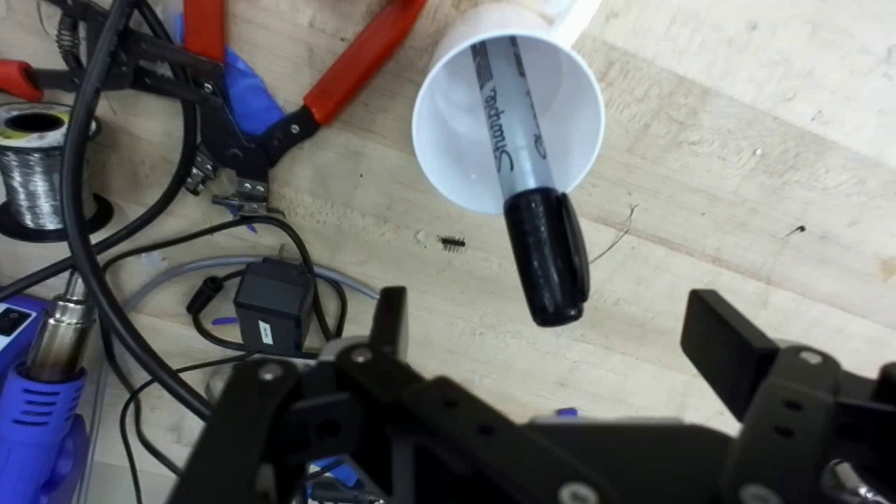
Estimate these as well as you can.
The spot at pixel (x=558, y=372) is 0 mm above the table.
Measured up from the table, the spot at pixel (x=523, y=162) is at 86 mm.
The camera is 269 mm above the table.
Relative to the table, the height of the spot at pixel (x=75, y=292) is 52 mm.
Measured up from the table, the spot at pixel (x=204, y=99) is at 17 mm.
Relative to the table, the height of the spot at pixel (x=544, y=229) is 110 mm.
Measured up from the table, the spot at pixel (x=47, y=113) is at 17 mm.
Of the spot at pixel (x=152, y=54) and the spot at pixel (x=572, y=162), the spot at pixel (x=572, y=162) is higher.
